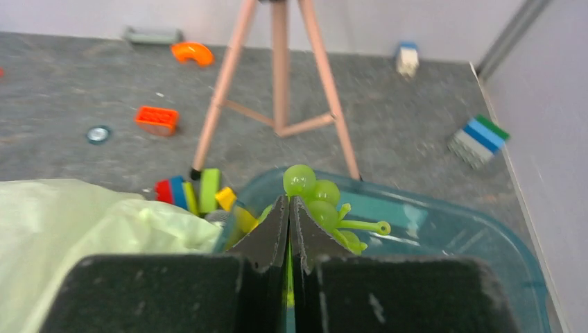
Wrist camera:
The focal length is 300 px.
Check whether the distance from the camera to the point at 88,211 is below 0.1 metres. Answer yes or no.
No

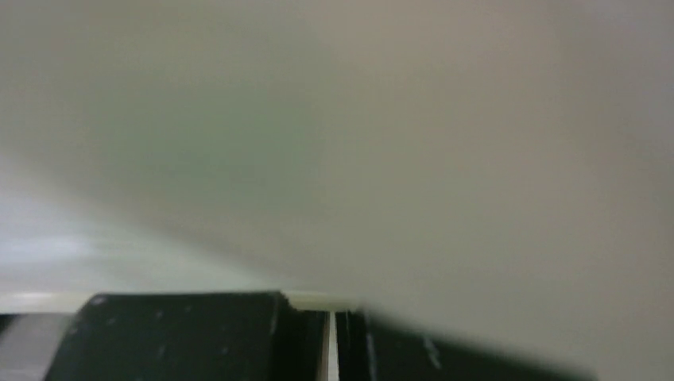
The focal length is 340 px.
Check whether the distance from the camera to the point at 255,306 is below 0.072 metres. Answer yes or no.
Yes

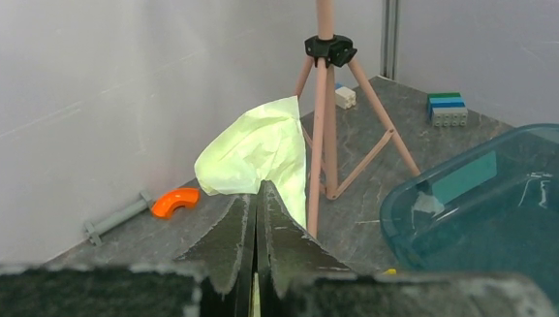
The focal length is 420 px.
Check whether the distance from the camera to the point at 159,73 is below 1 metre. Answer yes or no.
Yes

